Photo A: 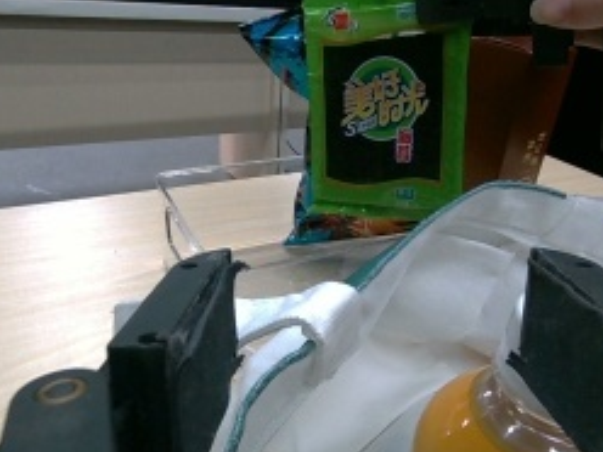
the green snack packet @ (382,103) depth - 334 mm
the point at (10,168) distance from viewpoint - 2183 mm
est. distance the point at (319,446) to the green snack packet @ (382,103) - 207 mm
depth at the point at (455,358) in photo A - 321 mm
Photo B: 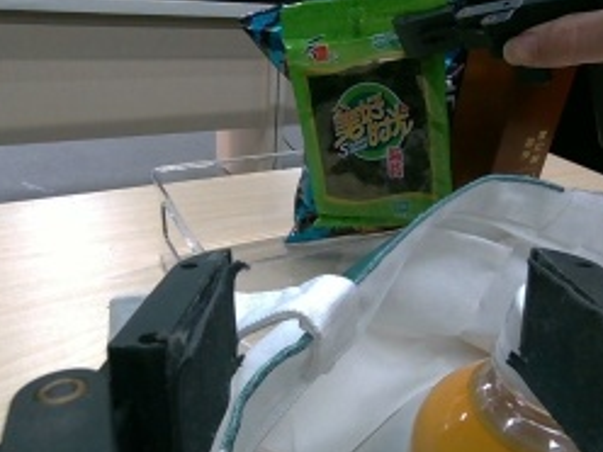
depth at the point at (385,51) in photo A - 325 mm
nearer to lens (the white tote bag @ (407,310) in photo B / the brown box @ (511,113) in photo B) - The white tote bag
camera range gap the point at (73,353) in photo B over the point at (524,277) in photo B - 65 mm
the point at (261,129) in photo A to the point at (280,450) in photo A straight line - 1645 mm
